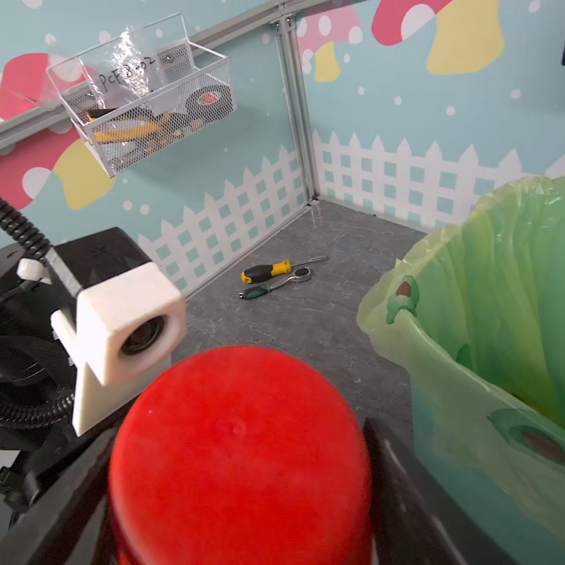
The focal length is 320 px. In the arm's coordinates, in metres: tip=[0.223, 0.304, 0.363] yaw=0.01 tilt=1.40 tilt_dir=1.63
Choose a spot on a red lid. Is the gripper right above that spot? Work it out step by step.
Red lid: pixel (241, 479)
Going straight down, the gripper lands at: (238, 453)
Error right in the picture ≈ 0.005 m
Error up in the picture ≈ -0.014 m
Picture right, in the arm's axes = (cos(yaw), sin(yaw)) = (cos(0.01), sin(0.01)) = (1.000, 0.010)
Picture up, in the arm's axes = (-sin(yaw), cos(yaw)) = (-0.010, 1.000)
Move = error right × picture right + error up × picture up = 0.005 × (1.000, 0.010) + (-0.014) × (-0.010, 1.000) = (0.005, -0.014) m
New position = tip + move = (0.223, 0.304) + (0.005, -0.014) = (0.228, 0.290) m
Length of the move = √(0.005² + (-0.014)²) = 0.015 m
Lined up (within 0.02 m)? 0.015 < 0.02, so yes
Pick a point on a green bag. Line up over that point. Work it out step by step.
Green bag: pixel (533, 312)
Going straight down, the gripper lands at: (238, 453)
Error right in the picture ≈ 0.234 m
Error up in the picture ≈ 0.174 m
Picture right, in the arm's axes = (cos(yaw), sin(yaw)) = (cos(0.01), sin(0.01)) = (1.000, 0.010)
Picture up, in the arm's axes = (-sin(yaw), cos(yaw)) = (-0.010, 1.000)
Move = error right × picture right + error up × picture up = 0.234 × (1.000, 0.010) + 0.174 × (-0.010, 1.000) = (0.232, 0.176) m
New position = tip + move = (0.223, 0.304) + (0.232, 0.176) = (0.455, 0.480) m
Length of the move = √(0.232² + 0.176²) = 0.291 m
Lined up before the move (within 0.02 m)? 0.291 ≥ 0.02, so no
